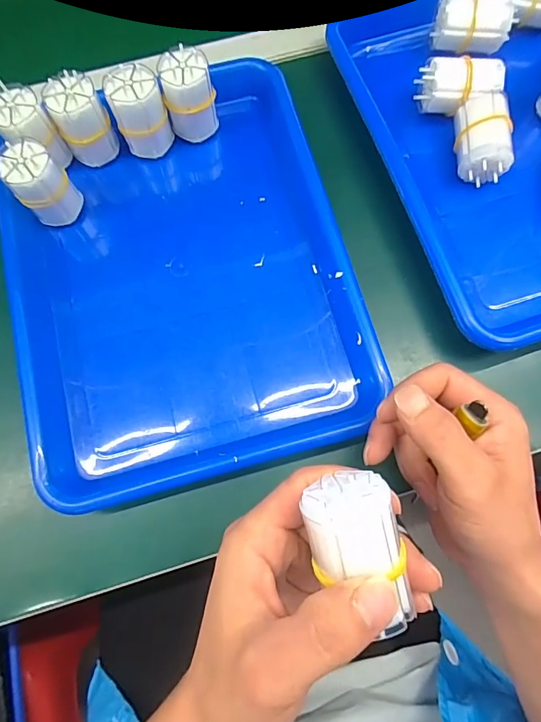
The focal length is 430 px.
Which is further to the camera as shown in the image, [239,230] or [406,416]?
[239,230]

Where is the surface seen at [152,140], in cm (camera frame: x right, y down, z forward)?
(-9.7, -18.0, 35.1)

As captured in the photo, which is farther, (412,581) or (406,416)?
(406,416)

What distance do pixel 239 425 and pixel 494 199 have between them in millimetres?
276

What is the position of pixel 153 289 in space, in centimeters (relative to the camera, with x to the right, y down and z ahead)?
(-9.3, -5.7, 34.3)

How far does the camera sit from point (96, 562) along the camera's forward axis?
0.297 m

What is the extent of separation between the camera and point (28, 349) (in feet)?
0.998

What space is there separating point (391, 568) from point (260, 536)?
57 mm

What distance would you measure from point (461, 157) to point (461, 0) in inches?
5.39

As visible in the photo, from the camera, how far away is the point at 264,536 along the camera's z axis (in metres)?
0.194

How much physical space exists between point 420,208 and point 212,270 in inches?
6.60

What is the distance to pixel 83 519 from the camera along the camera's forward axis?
0.998 ft

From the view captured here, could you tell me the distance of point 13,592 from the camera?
0.948 feet

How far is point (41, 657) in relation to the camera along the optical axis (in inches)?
23.34

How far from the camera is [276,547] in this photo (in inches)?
7.70

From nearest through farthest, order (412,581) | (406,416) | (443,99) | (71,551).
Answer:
1. (412,581)
2. (406,416)
3. (71,551)
4. (443,99)

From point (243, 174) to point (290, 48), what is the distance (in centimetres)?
15.1

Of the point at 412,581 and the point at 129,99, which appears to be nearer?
the point at 412,581

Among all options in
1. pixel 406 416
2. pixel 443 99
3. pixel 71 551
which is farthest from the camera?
pixel 443 99

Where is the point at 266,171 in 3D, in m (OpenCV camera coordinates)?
(-0.003, -0.164, 0.371)

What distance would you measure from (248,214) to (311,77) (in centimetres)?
15.2

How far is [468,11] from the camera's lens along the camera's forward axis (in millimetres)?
355

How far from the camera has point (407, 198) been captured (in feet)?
1.073
